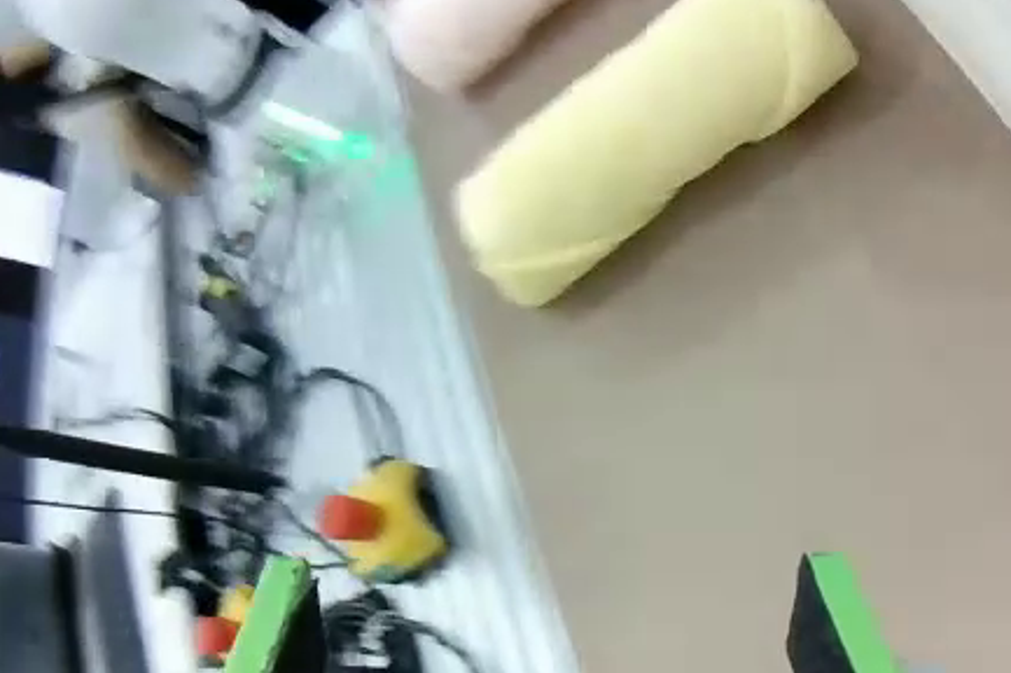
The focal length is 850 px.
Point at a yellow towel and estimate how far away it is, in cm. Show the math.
Location: (654, 125)
Edge pixels: (596, 66), (688, 184)
Span in pixels = sqrt((688 - 596)**2 + (184 - 66)**2) = 150 px
True span ~ 7.3 cm
Depth = focal length * true span / span in pixels = 850 * 7.3 / 150 = 41.4 cm
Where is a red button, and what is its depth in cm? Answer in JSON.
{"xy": [374, 515], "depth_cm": 65.0}
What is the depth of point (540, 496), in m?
0.449
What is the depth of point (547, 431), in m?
0.456
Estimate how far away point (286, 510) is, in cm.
82.2
